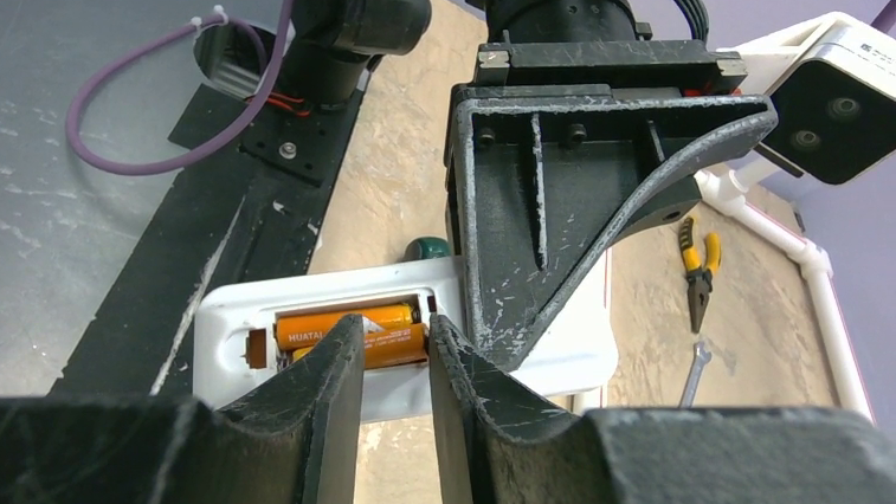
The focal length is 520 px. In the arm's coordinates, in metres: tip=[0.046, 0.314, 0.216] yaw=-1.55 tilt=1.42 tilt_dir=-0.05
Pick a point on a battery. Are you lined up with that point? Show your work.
Battery: pixel (301, 329)
Spot straight below the gripper: (392, 329)
Offset right in the picture ≈ -0.023 m
Offset up in the picture ≈ 0.002 m
Picture right, in the arm's axes = (cos(yaw), sin(yaw)) = (cos(-1.55), sin(-1.55)) = (0.021, -1.000)
Picture up, in the arm's axes = (-sin(yaw), cos(yaw)) = (1.000, 0.021)
Move = offset right × picture right + offset up × picture up = -0.023 × (0.021, -1.000) + 0.002 × (1.000, 0.021) = (0.002, 0.023) m
Target = tip + move = (0.046, 0.314) + (0.002, 0.023) = (0.048, 0.337) m
Distance to move = √(0.002² + 0.023²) = 0.023 m
Lined up (within 0.02 m)? 0.023 ≥ 0.02, so no
